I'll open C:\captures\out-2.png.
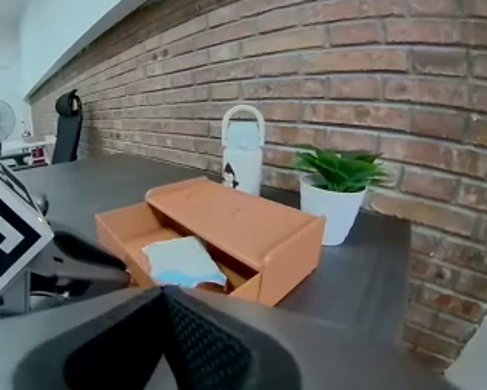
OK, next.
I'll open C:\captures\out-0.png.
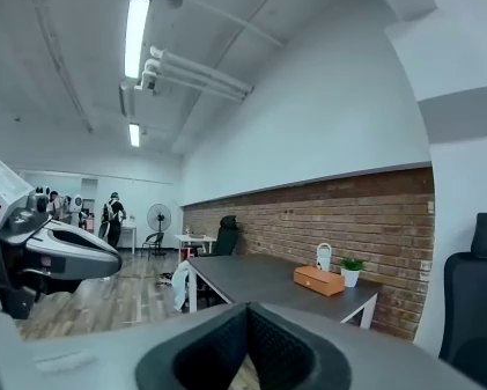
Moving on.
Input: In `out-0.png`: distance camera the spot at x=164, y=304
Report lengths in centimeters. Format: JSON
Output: {"estimate_cm": 188.6}
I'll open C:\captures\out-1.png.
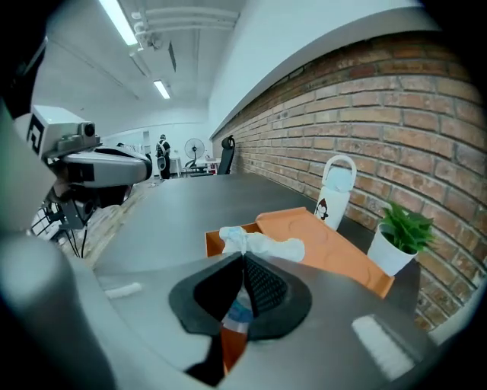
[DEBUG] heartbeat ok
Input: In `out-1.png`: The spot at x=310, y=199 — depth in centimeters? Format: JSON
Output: {"estimate_cm": 54.1}
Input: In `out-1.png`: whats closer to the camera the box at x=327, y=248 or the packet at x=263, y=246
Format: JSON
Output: {"estimate": "packet"}
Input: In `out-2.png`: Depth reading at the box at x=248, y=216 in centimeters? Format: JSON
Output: {"estimate_cm": 33.9}
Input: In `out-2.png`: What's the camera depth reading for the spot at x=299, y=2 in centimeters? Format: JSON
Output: {"estimate_cm": 49.4}
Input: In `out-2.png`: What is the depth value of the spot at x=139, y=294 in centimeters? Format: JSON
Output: {"estimate_cm": 9.6}
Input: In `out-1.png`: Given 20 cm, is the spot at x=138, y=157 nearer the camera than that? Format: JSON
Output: {"estimate": true}
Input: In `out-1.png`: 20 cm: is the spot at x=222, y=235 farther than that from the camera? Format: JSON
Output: {"estimate": false}
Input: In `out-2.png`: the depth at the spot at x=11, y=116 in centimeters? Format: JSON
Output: {"estimate_cm": 261.1}
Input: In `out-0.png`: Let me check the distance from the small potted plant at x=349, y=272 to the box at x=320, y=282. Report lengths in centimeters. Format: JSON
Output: {"estimate_cm": 21.5}
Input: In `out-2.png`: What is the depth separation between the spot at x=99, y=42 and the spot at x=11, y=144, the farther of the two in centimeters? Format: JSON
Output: {"estimate_cm": 50.6}
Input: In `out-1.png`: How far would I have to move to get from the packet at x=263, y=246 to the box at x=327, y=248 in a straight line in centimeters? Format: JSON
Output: {"estimate_cm": 14.6}
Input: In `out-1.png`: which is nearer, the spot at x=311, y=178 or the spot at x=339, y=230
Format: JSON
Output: {"estimate": "spot at x=339, y=230"}
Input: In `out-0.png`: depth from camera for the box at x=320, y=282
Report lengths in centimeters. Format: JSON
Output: {"estimate_cm": 76.7}
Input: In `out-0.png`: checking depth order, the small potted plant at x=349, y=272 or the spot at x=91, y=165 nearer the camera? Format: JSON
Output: {"estimate": "small potted plant at x=349, y=272"}
